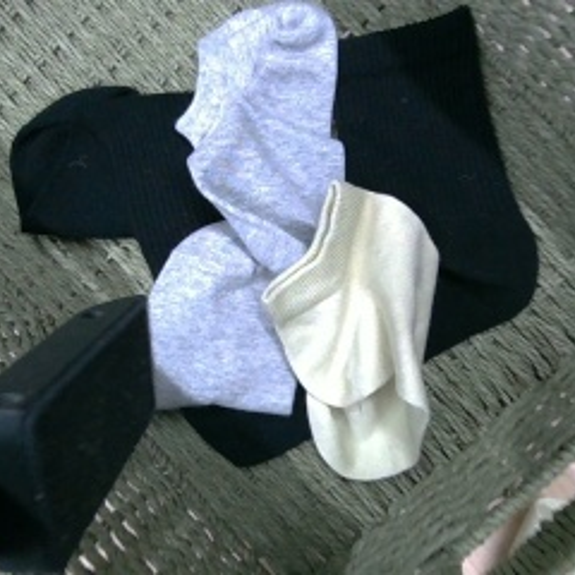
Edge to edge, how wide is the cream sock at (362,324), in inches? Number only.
2.6
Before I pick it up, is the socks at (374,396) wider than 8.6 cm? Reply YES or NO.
NO.
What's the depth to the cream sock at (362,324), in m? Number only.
0.223
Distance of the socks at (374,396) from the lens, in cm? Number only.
23.3
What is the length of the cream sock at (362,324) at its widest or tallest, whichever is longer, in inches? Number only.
5.0
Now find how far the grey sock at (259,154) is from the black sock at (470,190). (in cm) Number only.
9.8
